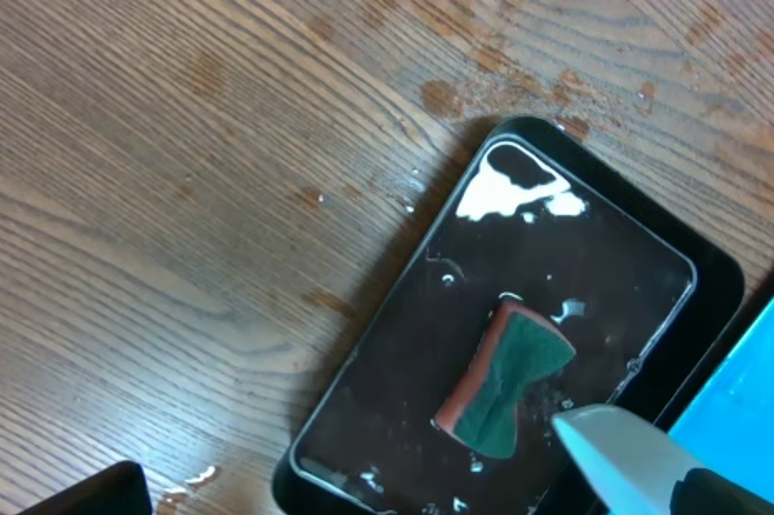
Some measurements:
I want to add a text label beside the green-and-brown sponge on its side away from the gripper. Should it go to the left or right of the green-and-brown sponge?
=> right
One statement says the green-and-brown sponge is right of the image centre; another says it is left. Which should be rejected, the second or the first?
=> the second
